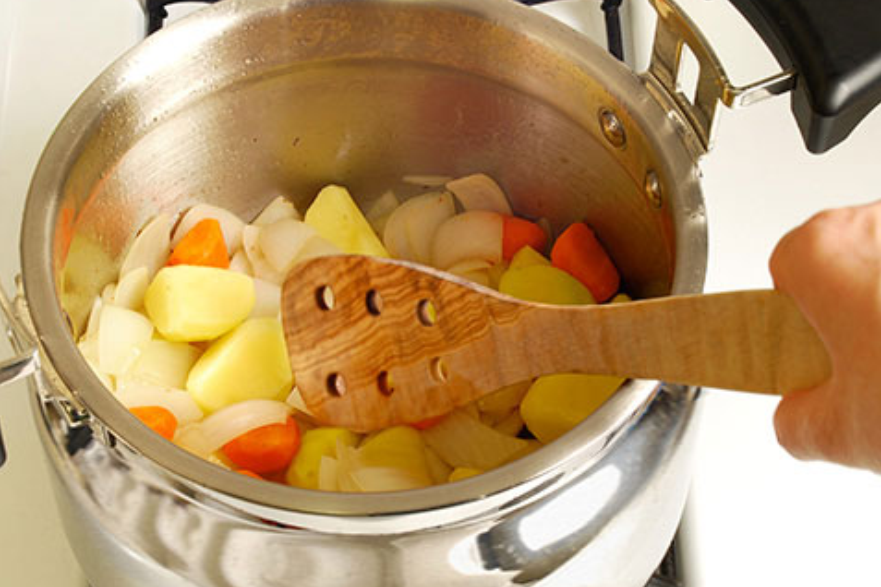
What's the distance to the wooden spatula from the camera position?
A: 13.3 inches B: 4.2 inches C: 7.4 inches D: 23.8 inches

D

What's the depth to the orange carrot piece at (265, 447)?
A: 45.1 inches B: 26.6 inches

B

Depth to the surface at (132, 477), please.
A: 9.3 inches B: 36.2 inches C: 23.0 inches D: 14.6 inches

C

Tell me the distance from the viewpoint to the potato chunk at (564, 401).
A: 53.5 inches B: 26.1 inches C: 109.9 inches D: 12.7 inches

B

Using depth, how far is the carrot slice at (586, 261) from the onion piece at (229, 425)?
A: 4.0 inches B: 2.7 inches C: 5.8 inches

C

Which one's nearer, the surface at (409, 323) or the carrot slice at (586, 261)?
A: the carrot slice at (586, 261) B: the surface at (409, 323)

B

